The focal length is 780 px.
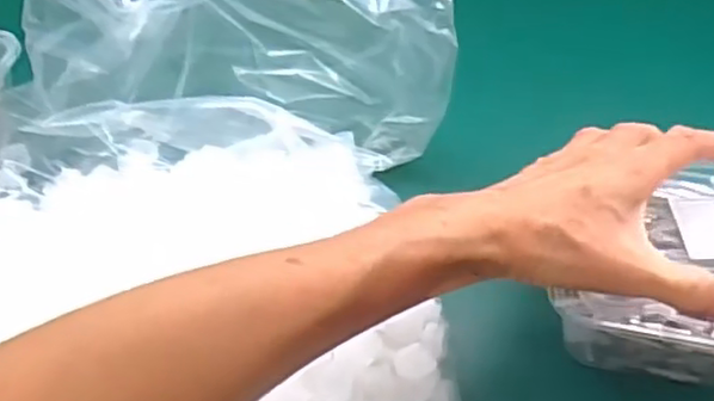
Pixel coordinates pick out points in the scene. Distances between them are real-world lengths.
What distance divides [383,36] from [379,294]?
23.1 cm

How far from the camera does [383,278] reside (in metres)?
0.289

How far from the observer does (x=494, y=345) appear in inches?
17.82

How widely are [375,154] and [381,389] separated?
0.577 ft

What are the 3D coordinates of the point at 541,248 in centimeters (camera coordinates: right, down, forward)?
(7.6, 2.0, 31.7)

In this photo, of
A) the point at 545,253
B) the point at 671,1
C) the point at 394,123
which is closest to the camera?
the point at 545,253

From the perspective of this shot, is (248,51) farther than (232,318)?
Yes

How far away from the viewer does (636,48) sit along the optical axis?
870mm

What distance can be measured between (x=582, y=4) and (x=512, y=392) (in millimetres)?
573

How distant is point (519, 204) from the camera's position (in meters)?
0.326

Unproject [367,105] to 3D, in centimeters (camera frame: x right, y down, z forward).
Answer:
(0.7, -6.2, 51.4)

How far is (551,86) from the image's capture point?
0.896m

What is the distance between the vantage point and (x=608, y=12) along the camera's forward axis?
872 millimetres

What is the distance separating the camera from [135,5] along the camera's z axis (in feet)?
1.452

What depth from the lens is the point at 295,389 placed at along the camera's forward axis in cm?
35.0

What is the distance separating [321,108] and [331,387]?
222mm

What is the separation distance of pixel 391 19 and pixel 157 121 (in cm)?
15.8

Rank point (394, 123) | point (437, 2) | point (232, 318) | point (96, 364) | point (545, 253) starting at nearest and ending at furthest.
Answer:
point (96, 364)
point (232, 318)
point (545, 253)
point (437, 2)
point (394, 123)

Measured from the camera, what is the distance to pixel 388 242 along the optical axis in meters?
0.296

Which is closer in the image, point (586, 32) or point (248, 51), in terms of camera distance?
point (248, 51)

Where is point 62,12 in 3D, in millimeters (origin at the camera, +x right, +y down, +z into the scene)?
(-166, -106, 456)

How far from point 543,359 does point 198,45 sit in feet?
0.914

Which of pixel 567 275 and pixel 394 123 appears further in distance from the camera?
pixel 394 123
